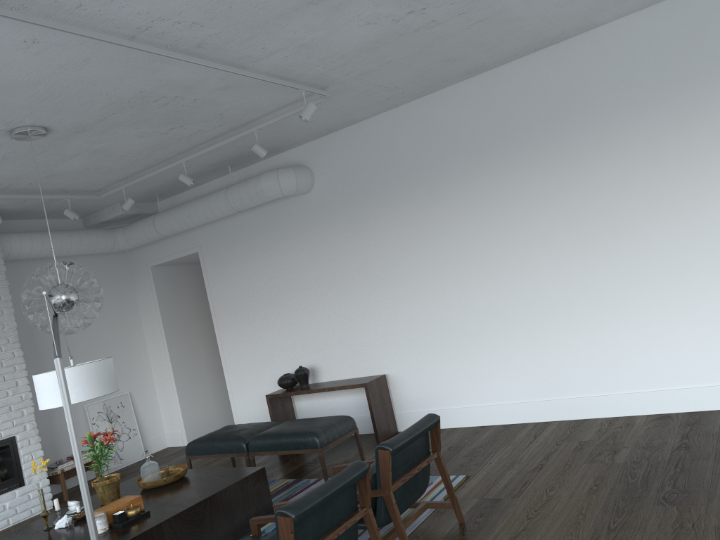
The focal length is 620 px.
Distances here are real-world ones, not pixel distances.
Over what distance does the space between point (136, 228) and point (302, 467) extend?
3789 millimetres

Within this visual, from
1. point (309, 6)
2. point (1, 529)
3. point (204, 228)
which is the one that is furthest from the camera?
point (204, 228)

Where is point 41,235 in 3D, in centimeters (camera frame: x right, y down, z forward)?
(-365, -40, 713)

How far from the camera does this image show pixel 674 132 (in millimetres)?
4910

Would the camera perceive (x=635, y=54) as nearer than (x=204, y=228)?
Yes

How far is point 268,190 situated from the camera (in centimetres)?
663

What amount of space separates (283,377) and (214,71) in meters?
3.68

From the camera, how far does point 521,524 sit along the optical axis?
11.9 feet

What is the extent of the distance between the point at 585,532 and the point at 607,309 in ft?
7.86

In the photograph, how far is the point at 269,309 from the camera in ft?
24.0

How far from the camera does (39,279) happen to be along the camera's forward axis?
4695 mm

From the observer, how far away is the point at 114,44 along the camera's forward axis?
343 cm

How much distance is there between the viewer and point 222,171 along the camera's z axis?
23.8 ft

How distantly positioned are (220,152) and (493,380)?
140 inches

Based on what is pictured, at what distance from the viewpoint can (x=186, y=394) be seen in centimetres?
846

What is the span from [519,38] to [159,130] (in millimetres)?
3069

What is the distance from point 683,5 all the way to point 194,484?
204 inches

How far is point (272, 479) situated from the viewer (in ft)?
18.7

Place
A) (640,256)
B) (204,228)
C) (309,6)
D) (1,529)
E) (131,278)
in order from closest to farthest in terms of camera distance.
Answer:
(309,6) → (640,256) → (1,529) → (204,228) → (131,278)

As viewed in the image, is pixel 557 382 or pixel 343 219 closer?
pixel 557 382

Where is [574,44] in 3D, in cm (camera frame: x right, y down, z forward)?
(180, -190, 525)

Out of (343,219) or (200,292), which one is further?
(200,292)

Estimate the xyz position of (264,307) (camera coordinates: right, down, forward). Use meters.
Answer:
(-1.12, 0.44, 7.35)
